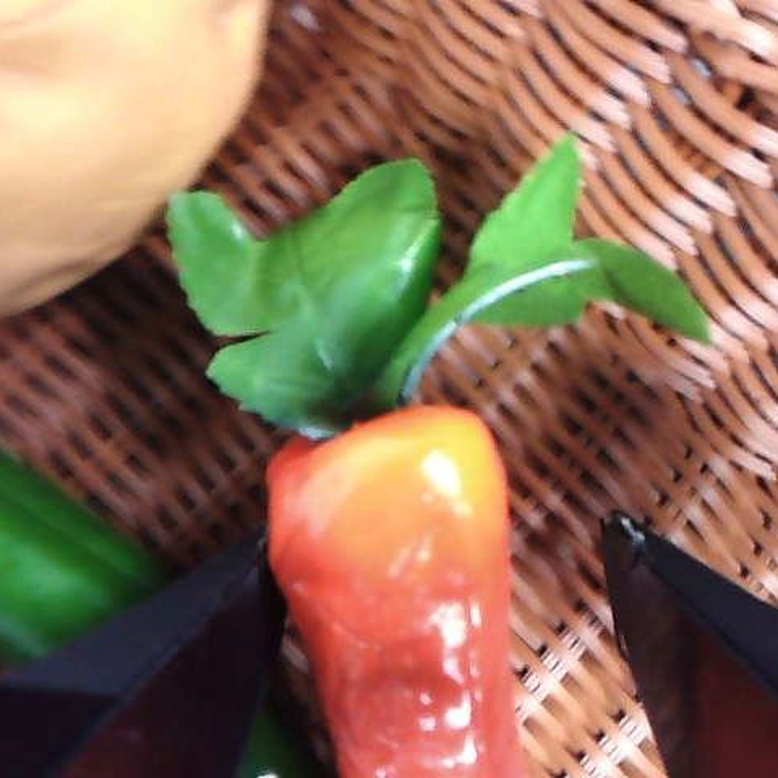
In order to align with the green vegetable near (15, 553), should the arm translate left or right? Left.
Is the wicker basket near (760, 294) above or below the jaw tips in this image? Above.
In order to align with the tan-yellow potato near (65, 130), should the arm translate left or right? Left.
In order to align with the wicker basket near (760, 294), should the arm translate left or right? Right.
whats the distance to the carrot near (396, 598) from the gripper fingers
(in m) 0.039 m.
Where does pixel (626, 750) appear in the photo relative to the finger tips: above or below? Below.
